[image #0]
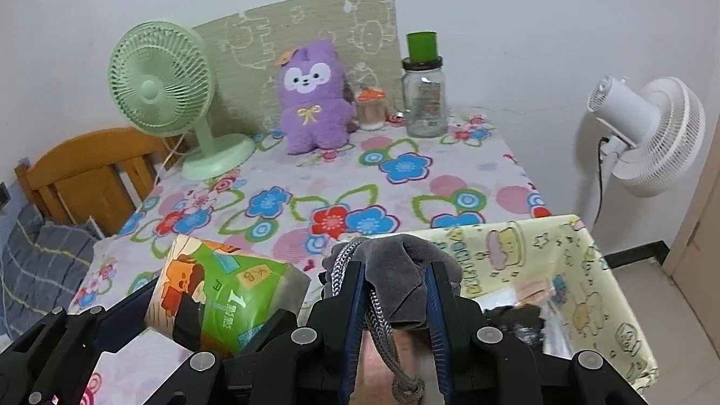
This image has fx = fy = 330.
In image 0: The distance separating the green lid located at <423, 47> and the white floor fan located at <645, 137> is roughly 50 cm.
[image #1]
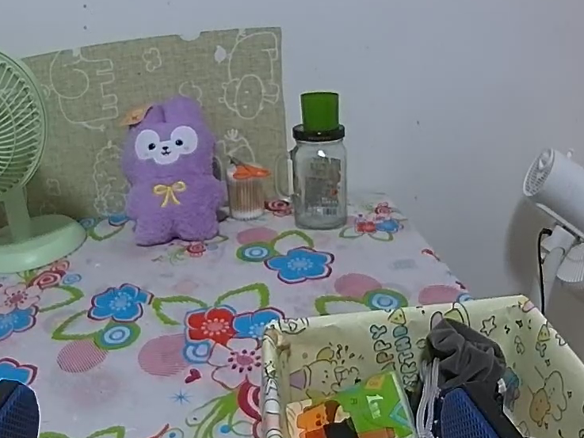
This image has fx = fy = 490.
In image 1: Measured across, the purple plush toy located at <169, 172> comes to 13 cm.
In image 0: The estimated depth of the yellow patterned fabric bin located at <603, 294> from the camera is 19 cm.
